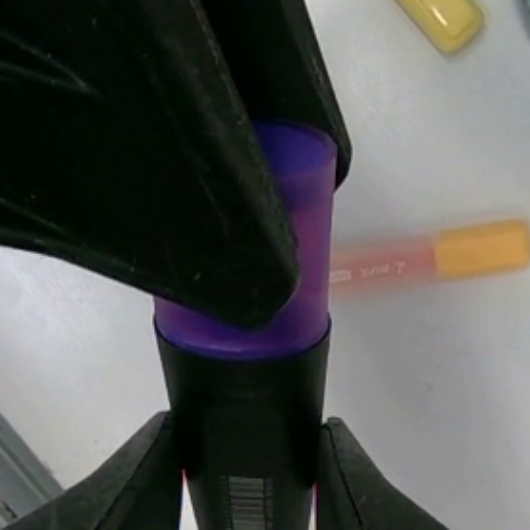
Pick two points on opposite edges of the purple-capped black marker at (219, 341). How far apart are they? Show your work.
Actual size ≈ 2.6 cm
Endpoints: (159, 339), (327, 346)
Apparent size = √((327 − 159)² + (346 − 339)²) = 168 px
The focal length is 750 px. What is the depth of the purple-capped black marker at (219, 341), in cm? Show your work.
Distance = focal length × actual size / apparent size = 750 × 2.6 / 168 = 11.6 cm
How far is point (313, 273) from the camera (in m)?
0.107
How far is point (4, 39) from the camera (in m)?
0.071
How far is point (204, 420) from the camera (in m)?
0.126
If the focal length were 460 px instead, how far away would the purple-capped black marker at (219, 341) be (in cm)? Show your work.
Distance = focal length × actual size / apparent size = 460 × 2.6 / 168 = 7.1 cm
